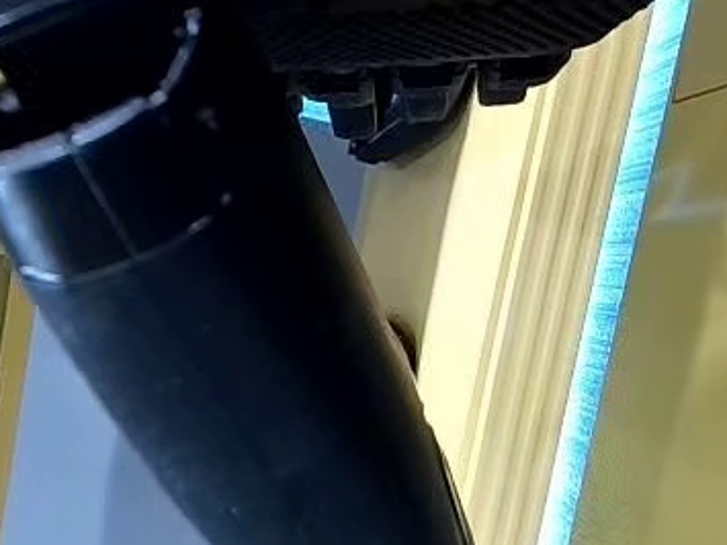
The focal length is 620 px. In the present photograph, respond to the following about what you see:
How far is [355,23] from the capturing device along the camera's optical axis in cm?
7.3

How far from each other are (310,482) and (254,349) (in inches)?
0.79

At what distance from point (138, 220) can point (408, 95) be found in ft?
0.27

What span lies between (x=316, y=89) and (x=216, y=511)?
7.2cm

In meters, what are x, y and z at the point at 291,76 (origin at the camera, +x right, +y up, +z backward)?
(-0.011, 0.030, -0.096)

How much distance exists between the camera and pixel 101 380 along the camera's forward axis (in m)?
0.09

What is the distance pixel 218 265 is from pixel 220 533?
0.04 meters

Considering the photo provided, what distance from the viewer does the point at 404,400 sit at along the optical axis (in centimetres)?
8.8

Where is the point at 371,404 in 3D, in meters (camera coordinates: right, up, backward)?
(0.001, -0.017, -0.082)

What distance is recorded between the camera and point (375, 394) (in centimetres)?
8.2

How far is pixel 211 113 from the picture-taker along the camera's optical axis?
2.49 inches

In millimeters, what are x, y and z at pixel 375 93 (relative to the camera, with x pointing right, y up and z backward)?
(2, 36, -126)

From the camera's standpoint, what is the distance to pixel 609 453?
794mm

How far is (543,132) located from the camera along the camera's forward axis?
306 millimetres

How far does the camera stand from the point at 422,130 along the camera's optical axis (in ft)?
1.55

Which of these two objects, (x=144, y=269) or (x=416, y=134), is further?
(x=416, y=134)

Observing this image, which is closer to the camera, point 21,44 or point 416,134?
point 21,44

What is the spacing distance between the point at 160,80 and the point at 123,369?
4.1 centimetres

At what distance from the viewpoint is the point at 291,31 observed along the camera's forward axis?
76 mm

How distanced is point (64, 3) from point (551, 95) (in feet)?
0.90
